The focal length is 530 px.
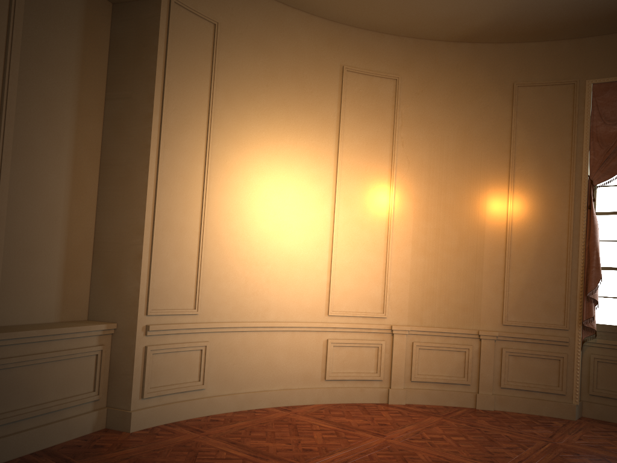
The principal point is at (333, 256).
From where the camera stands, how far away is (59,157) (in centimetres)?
433

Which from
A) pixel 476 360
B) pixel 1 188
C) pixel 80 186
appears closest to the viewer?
pixel 1 188

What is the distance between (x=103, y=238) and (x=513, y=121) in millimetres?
4597

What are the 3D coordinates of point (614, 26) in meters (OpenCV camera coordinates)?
(3.03, -2.47, 5.75)

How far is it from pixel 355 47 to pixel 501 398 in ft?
14.2

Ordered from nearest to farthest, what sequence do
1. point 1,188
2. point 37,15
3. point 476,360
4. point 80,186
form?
point 1,188 < point 37,15 < point 80,186 < point 476,360

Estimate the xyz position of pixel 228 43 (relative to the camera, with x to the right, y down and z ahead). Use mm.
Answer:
(-1027, -2093, 5252)

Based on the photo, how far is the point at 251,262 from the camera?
5463 mm

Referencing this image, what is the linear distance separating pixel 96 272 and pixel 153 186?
0.91m

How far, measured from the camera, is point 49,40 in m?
4.19

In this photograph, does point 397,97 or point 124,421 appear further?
point 397,97

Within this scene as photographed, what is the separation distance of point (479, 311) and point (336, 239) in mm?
1864

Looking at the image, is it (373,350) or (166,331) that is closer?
(166,331)

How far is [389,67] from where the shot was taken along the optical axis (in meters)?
6.23

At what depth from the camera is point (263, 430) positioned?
15.5ft

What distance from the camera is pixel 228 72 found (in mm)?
5255

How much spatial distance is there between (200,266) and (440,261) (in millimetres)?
2769

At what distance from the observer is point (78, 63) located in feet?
14.7

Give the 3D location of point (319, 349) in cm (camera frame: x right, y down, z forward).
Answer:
(-15, 103, 589)

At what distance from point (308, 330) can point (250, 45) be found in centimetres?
302

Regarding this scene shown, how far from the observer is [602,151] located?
586 cm

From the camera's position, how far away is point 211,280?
203 inches
